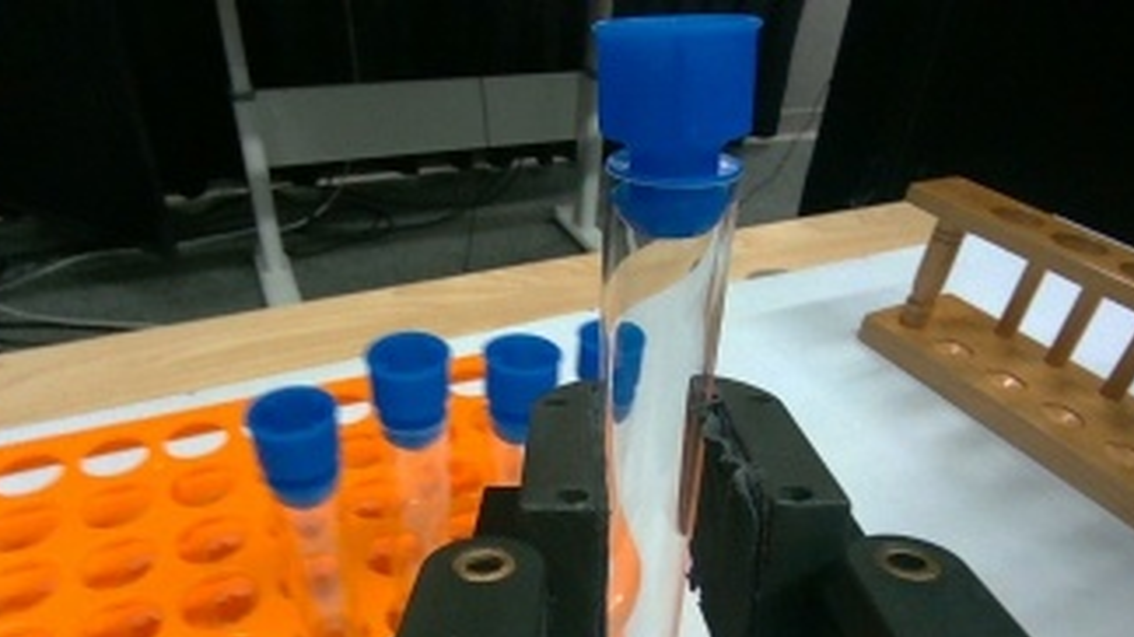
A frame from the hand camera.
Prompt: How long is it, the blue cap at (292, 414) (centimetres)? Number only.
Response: 2.2

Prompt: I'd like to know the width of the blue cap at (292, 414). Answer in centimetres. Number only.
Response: 1.4

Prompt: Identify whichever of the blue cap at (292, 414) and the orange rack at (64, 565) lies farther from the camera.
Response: orange rack

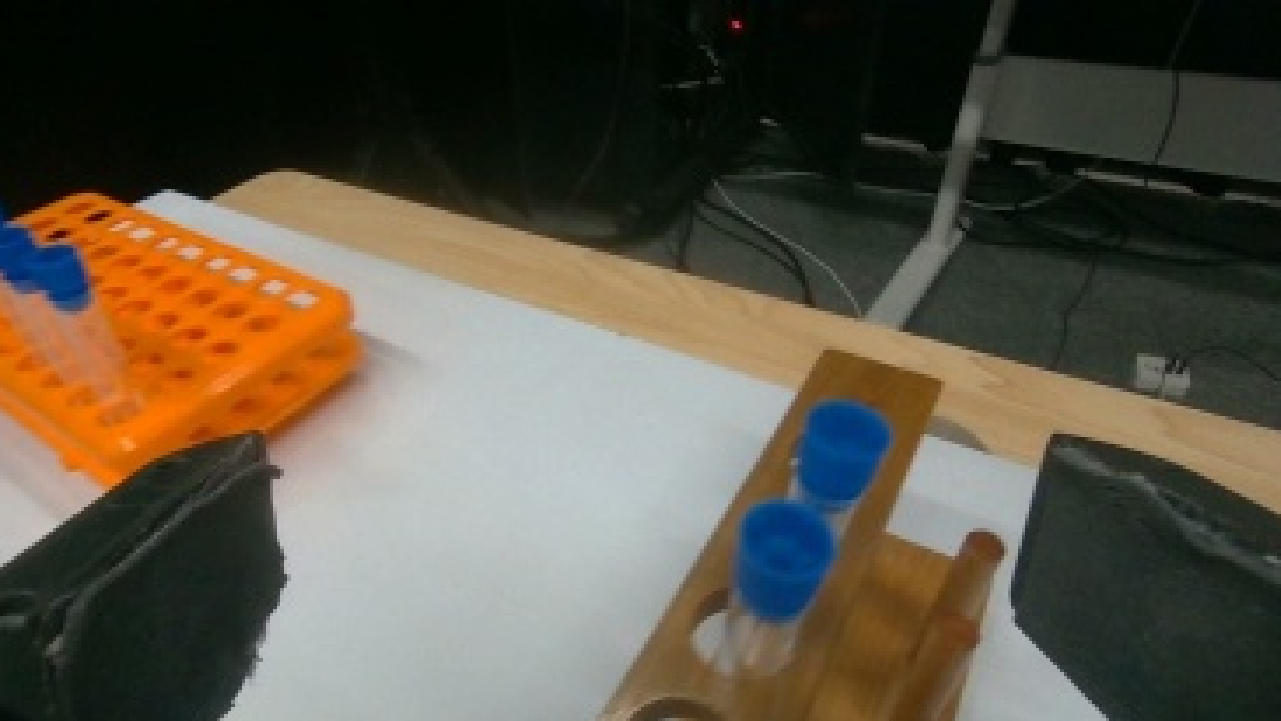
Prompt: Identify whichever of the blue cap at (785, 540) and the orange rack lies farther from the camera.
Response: orange rack

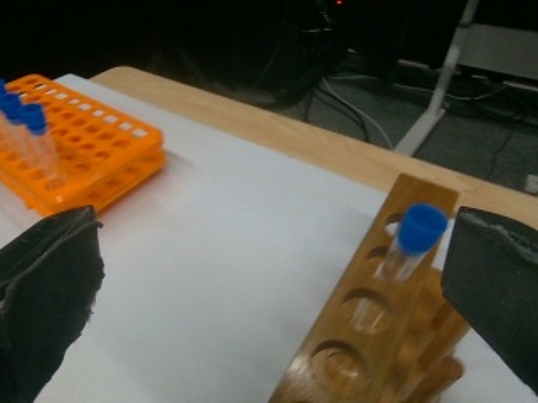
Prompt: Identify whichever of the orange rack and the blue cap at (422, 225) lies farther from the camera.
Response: orange rack

